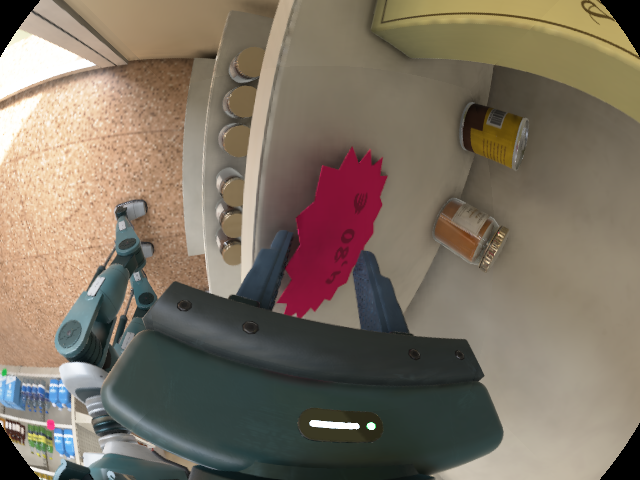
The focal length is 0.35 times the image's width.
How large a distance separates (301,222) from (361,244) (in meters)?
0.102

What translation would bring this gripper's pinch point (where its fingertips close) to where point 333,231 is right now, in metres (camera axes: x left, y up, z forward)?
(-0.006, 0.015, 0.000)

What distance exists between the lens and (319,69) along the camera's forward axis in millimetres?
106

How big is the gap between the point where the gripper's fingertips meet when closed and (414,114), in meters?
0.147

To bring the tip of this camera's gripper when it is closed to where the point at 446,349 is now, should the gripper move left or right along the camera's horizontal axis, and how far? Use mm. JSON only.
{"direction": "right", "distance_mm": 42}

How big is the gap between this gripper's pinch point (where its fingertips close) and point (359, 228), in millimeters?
49

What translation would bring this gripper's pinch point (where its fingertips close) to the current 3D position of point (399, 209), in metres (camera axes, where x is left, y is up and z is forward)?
(-0.080, 0.041, 0.069)

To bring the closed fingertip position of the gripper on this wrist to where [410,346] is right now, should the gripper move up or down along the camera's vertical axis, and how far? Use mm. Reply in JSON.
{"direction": "down", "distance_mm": 25}

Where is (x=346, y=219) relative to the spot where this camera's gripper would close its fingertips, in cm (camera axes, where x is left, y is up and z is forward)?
(-1.6, 2.4, 0.7)

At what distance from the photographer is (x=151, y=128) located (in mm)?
762

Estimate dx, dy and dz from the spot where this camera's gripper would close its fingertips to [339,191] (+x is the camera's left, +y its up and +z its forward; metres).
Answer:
(-0.009, 0.039, -0.018)

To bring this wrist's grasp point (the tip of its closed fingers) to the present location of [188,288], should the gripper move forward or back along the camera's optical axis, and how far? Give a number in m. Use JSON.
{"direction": "back", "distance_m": 0.092}

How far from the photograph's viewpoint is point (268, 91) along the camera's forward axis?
10.6cm

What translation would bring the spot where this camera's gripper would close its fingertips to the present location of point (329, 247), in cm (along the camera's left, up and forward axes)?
(-0.4, 0.4, 0.7)

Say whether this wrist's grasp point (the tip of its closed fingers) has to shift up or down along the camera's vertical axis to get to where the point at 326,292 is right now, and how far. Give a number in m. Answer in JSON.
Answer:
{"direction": "down", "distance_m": 0.039}

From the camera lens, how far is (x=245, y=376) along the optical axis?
41 millimetres

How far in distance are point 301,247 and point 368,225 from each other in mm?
90

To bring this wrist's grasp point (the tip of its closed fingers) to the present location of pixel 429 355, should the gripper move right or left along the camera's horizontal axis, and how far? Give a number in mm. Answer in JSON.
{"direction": "right", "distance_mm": 33}

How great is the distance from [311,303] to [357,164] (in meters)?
0.119

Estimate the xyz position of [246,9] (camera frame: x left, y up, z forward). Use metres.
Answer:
(0.181, 0.567, 0.311)
